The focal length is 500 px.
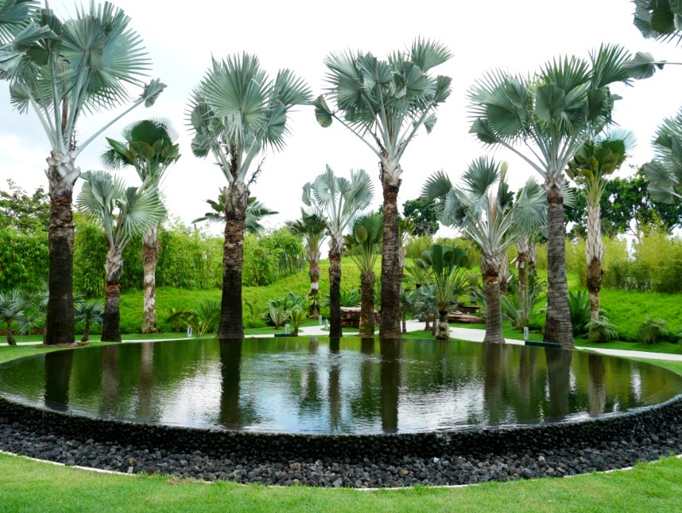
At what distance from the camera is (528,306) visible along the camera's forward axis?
66.6 ft

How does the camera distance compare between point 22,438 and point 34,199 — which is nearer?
point 22,438

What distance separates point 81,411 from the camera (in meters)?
5.02

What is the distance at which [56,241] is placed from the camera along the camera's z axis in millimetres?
11972

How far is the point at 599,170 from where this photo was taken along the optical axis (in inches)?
620

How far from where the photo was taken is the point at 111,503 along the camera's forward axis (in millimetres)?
3264

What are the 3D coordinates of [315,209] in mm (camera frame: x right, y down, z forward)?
(-1050, -1920, 20444)

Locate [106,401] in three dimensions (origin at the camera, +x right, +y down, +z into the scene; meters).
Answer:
(-2.57, 1.59, 5.51)

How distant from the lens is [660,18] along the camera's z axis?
9.64 meters

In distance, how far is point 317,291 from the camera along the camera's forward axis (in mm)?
24777

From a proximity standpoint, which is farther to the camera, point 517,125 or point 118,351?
point 517,125

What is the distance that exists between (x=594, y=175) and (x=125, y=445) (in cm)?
1559

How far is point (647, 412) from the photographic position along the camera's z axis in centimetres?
542

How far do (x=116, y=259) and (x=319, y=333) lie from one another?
24.9ft

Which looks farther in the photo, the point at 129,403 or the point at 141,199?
the point at 141,199

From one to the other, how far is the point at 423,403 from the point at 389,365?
2.76m

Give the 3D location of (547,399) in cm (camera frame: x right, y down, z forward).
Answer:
(241, 167, 589)

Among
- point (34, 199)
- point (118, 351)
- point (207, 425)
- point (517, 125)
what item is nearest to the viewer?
point (207, 425)

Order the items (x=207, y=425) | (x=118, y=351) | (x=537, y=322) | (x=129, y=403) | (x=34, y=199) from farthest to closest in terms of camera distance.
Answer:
1. (x=34, y=199)
2. (x=537, y=322)
3. (x=118, y=351)
4. (x=129, y=403)
5. (x=207, y=425)

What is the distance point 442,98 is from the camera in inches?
563

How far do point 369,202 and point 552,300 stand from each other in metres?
8.20

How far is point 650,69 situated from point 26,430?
1323 centimetres

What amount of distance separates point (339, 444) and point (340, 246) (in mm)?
14576
